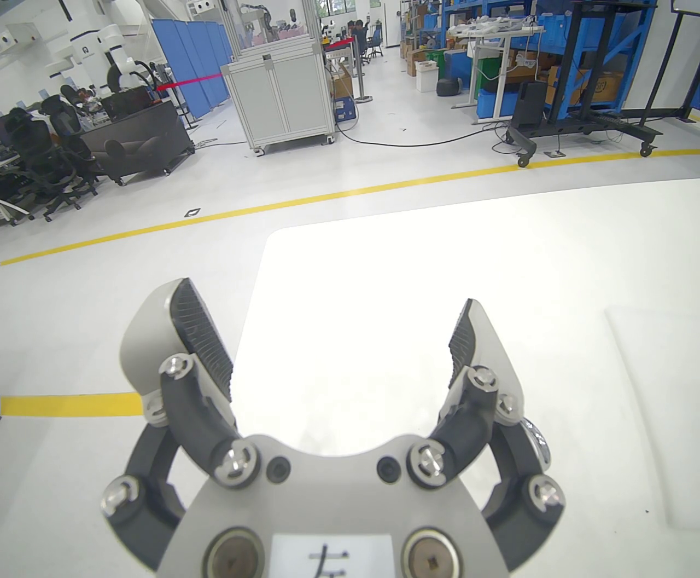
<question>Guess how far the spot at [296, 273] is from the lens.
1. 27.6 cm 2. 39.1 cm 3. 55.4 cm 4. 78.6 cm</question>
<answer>2. 39.1 cm</answer>
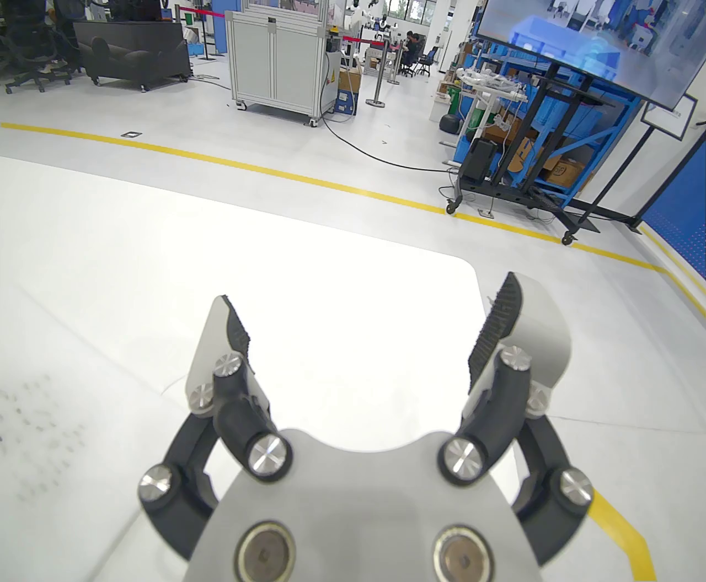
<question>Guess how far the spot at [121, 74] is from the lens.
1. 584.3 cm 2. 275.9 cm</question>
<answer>2. 275.9 cm</answer>
